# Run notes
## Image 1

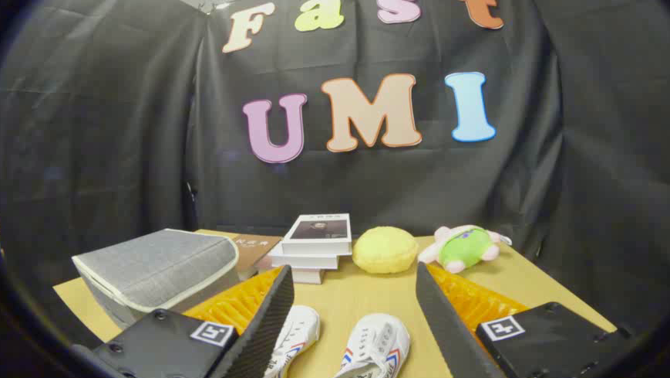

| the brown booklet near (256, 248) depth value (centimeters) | 74.1 |
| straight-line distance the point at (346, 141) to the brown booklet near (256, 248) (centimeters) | 60.1 |
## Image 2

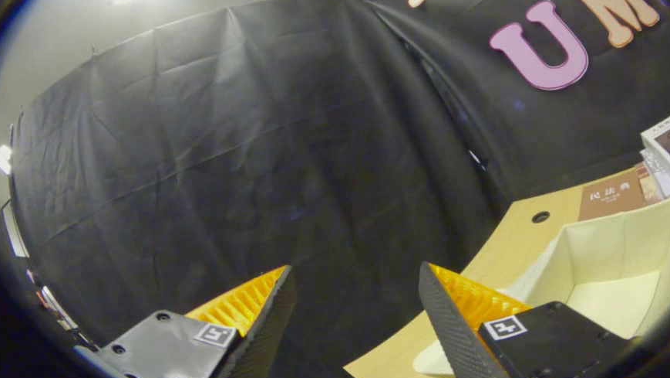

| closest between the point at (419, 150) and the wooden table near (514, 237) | wooden table near (514, 237) |
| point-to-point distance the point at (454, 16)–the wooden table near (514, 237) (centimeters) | 98.9 |
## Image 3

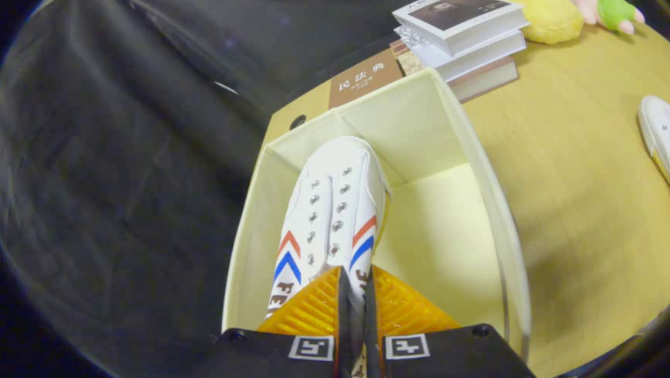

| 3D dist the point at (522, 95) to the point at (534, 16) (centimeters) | 18.4 |
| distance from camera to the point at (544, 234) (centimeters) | 18.7 |
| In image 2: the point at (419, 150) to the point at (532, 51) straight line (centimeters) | 62.8 |
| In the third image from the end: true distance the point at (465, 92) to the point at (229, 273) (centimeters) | 106.3 |
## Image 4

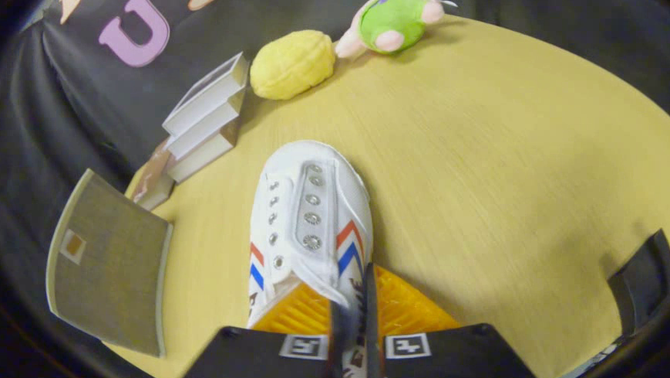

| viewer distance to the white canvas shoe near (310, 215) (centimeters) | 17.0 |
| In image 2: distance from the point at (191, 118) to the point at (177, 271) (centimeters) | 47.5 |
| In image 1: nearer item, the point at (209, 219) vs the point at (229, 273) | point at (229, 273) |
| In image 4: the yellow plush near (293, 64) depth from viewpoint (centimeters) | 37.0 |
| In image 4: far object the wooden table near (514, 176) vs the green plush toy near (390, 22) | green plush toy |
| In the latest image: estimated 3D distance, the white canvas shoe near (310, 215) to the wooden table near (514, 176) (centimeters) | 15.9 |
